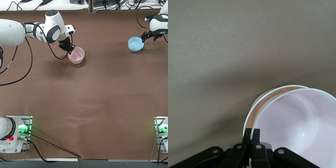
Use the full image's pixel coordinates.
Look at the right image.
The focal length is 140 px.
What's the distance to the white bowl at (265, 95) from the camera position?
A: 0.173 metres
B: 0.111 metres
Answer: A
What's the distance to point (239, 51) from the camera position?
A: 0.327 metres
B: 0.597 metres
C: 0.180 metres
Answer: C
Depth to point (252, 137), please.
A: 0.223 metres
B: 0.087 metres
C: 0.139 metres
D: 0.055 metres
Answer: C
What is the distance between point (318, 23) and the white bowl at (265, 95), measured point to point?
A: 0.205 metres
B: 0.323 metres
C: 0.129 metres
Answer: C
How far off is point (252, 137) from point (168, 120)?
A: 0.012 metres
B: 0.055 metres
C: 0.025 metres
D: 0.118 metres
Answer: D
